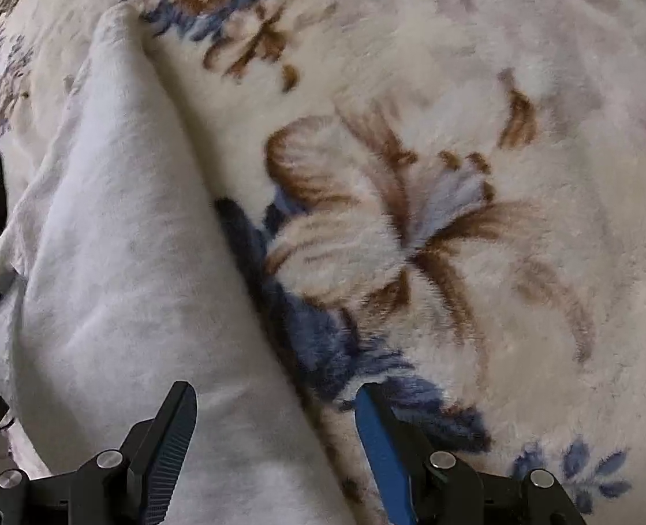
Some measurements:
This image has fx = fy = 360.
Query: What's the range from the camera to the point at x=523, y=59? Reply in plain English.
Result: Maybe 4.6 in.
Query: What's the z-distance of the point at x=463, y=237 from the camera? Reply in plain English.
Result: It's roughly 5.2 in from the lens.
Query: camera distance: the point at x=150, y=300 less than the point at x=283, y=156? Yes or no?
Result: Yes.
